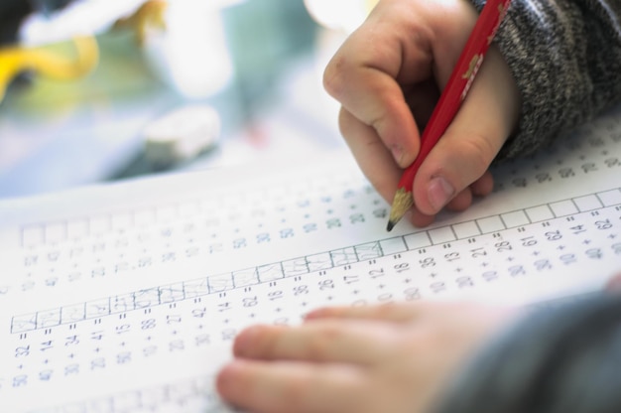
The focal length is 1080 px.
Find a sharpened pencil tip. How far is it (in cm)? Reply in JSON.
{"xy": [399, 206], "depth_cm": 41.8}
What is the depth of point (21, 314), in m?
0.420
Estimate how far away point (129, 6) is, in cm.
61.7
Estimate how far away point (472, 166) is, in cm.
41.8
